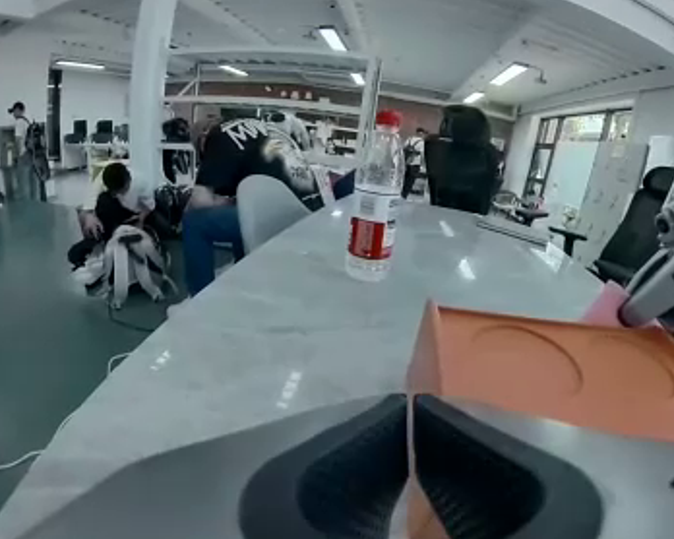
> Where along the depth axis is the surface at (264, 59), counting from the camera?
Roughly 249 cm.
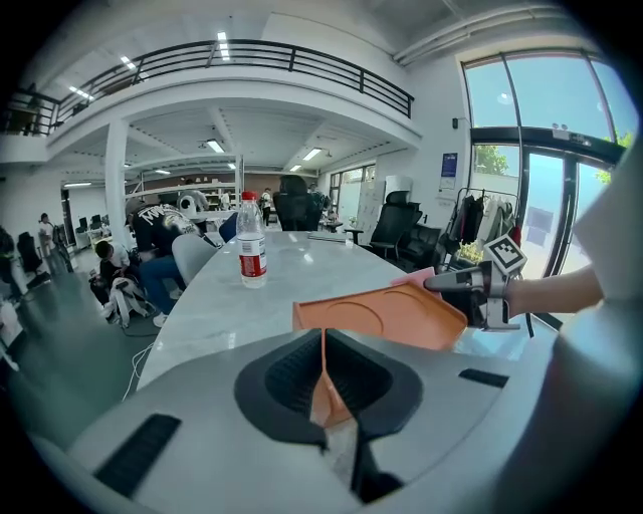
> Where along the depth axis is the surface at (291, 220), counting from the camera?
Roughly 136 cm.
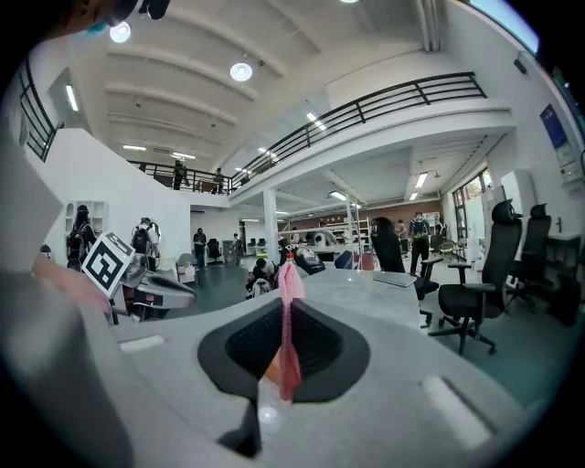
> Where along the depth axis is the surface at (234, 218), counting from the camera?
Roughly 550 cm.
